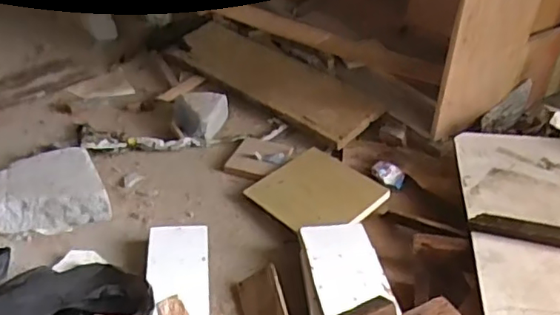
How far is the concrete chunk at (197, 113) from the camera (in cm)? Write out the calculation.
Edges: (173, 116), (228, 116)
Actual size: about 12.9 cm
Size in the image = 228 - 173 = 55 px
Focal length: about 580 px
Distance from the camera = focal length * actual size / size in the image = 580 * 12.9 / 55 = 136.0 cm
